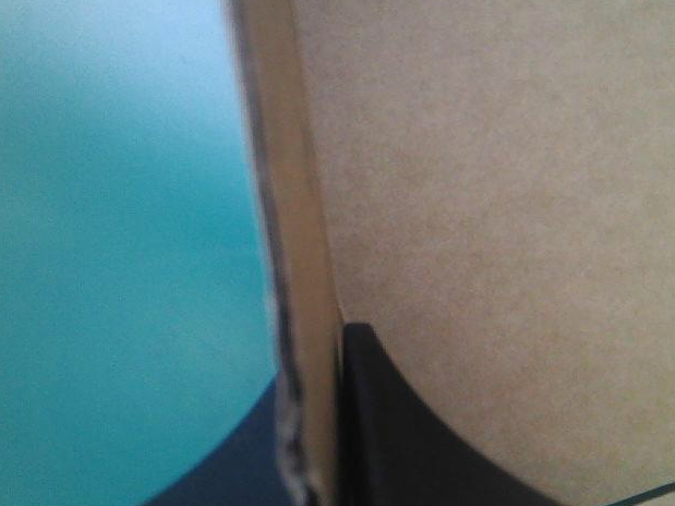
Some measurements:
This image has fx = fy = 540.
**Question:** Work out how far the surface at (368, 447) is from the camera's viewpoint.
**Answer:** 74 mm

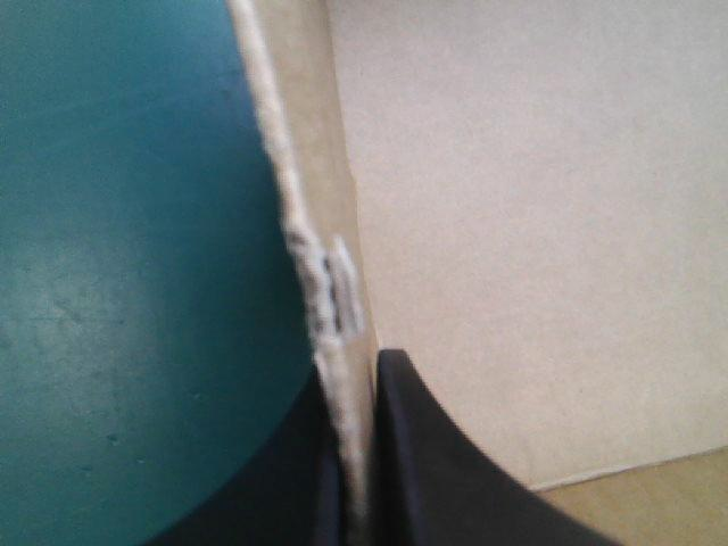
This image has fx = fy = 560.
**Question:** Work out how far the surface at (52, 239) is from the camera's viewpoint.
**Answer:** 170 mm

